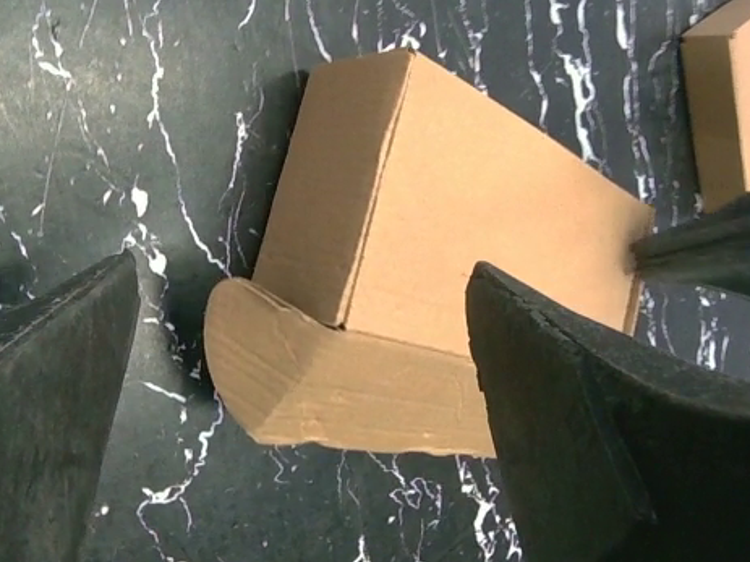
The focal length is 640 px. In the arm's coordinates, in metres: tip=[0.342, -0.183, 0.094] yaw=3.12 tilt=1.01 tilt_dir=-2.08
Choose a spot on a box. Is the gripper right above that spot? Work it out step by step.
Box: at (417, 178)
Where the gripper would land: (157, 246)
Error right in the image ≈ 0.065 m
Error up in the image ≈ 0.022 m
Image right, in the arm's axes = (cos(yaw), sin(yaw)) = (cos(3.12), sin(3.12)) = (-1.000, 0.022)
Image up, in the arm's axes = (-sin(yaw), cos(yaw)) = (-0.022, -1.000)
Move = error right × image right + error up × image up = 0.065 × (-1.000, 0.022) + 0.022 × (-0.022, -1.000) = (-0.065, -0.021) m
New position = tip + move = (0.342, -0.183) + (-0.065, -0.021) = (0.277, -0.204) m
Length of the move = √((-0.065)² + (-0.021)²) = 0.068 m
Lined up (within 0.02 m)? 0.068 ≥ 0.02, so no
